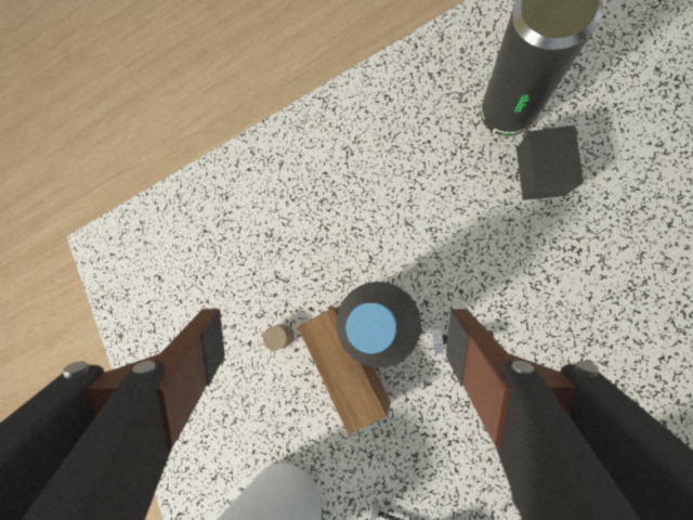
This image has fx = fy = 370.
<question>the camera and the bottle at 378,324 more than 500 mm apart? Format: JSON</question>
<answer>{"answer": false}</answer>
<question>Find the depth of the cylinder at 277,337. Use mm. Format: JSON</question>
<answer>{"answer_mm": 356}</answer>
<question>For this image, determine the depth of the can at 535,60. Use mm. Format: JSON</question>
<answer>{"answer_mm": 247}</answer>
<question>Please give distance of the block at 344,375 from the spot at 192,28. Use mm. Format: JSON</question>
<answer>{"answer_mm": 1523}</answer>
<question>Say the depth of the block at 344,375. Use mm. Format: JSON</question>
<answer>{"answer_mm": 317}</answer>
